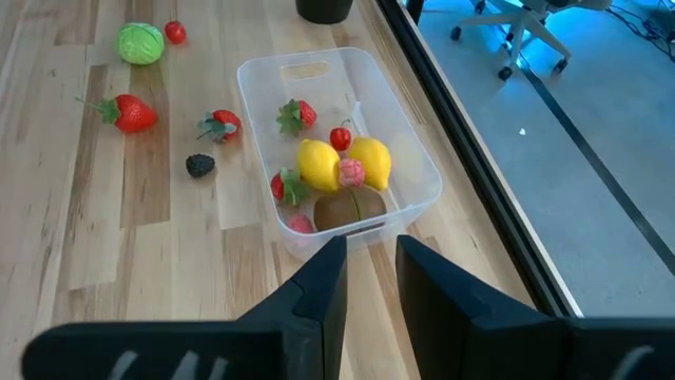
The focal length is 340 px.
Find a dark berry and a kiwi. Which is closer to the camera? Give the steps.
Dark berry: at (200, 164), depth ≈ 33.6 cm
Kiwi: at (354, 204), depth ≈ 30.5 cm
Comparison: 30.5 < 33.6
Answer: kiwi
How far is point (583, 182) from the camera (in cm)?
153.1
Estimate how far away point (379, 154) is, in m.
0.334
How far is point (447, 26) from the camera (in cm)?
202.3
